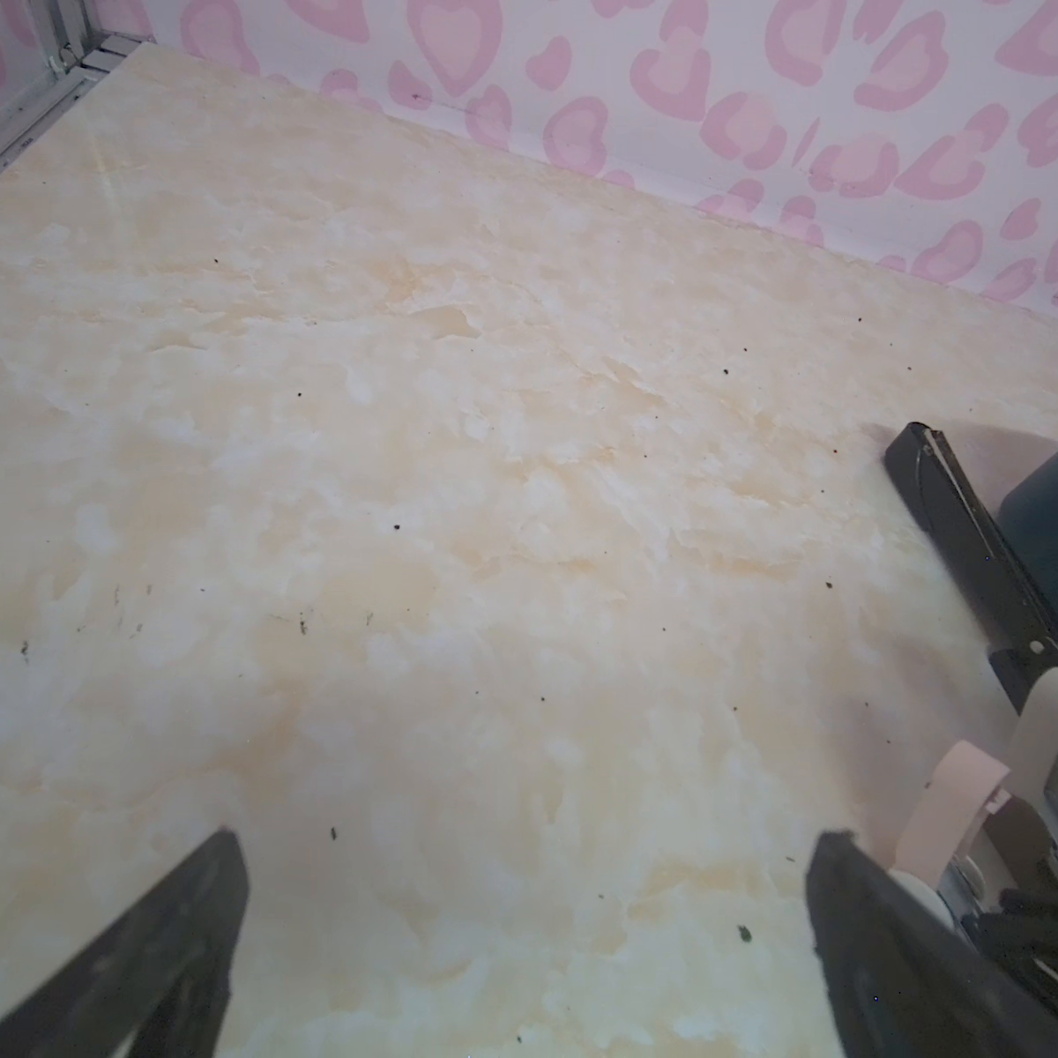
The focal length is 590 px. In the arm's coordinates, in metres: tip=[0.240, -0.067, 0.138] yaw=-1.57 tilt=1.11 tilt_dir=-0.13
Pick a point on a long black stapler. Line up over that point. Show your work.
Long black stapler: at (972, 549)
Spot straight below the gripper: (416, 932)
Gap right in the image ≈ 0.299 m
Gap up in the image ≈ 0.173 m
Image right, in the arm's axes = (cos(yaw), sin(yaw)) = (cos(-1.57), sin(-1.57)) = (0.001, -1.000)
Image up, in the arm's axes = (-sin(yaw), cos(yaw)) = (1.000, 0.001)
Move = gap right * image right + gap up * image up = 0.299 * (0.001, -1.000) + 0.173 * (1.000, 0.001) = (0.173, -0.299) m
Goal = tip + move = (0.240, -0.067) + (0.173, -0.299) = (0.413, -0.366) m
Distance to move = sqrt(0.173^2 + (-0.299)^2) = 0.345 m
Lined up before moving (within 0.02 m)? 0.345 >= 0.02, so no
